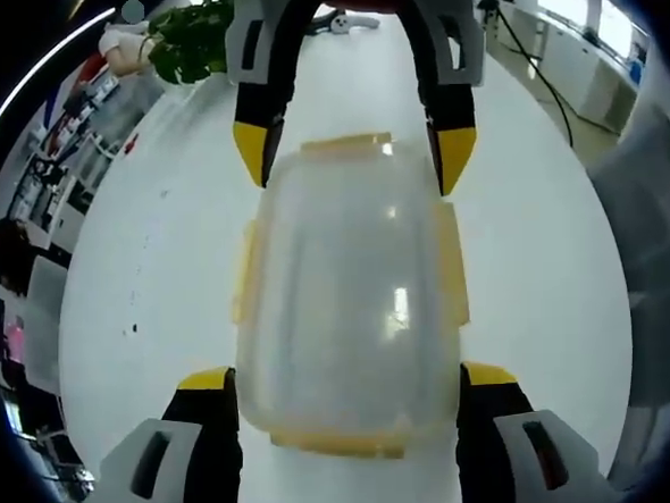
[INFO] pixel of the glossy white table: column 147, row 268
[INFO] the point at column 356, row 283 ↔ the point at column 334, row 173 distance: 11.4 cm.
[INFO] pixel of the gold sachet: Gold sachet not found.
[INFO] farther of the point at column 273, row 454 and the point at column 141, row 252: The point at column 141, row 252.
